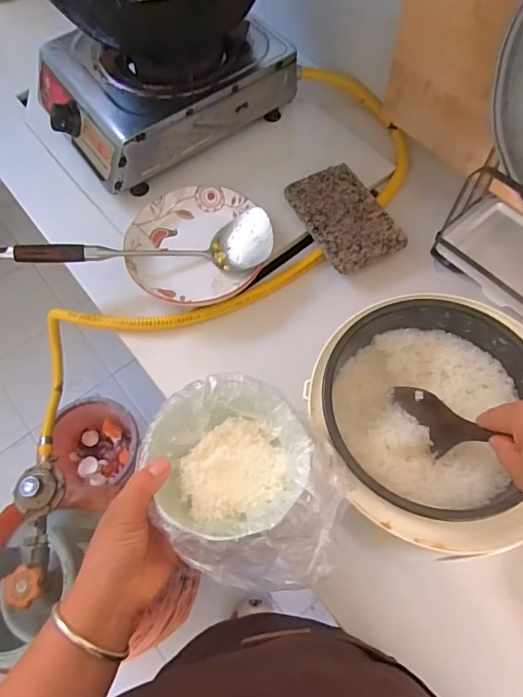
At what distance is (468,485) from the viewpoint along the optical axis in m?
0.433

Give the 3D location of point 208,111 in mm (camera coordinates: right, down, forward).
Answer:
(-83, -373, 745)

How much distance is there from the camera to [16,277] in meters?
1.671

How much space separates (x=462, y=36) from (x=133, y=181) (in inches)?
19.73

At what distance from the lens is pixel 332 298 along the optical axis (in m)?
0.697

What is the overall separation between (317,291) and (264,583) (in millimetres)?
433

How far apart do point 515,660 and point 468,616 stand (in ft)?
0.180

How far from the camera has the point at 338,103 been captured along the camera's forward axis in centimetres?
83.6

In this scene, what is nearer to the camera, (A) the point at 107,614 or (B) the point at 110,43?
(A) the point at 107,614

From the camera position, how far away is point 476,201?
69.1cm

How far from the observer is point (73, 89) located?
76.6 centimetres

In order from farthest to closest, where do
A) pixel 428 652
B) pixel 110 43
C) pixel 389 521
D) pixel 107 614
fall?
pixel 110 43, pixel 428 652, pixel 389 521, pixel 107 614

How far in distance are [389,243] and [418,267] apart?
2.51 inches

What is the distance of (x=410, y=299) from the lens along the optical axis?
47.2 centimetres

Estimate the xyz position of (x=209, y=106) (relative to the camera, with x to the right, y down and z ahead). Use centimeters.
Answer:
(-8.1, -37.8, 73.9)

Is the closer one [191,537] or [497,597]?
[191,537]

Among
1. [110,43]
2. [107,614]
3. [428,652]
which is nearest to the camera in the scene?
[107,614]

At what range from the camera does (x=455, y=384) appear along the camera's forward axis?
0.485 metres

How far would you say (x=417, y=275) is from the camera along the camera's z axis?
705 mm

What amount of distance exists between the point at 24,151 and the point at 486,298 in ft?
4.220

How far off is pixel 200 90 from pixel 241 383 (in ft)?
1.696

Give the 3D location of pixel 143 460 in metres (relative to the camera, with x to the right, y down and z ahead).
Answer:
(-0.099, 0.094, 0.398)

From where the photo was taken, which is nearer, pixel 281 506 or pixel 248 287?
pixel 281 506
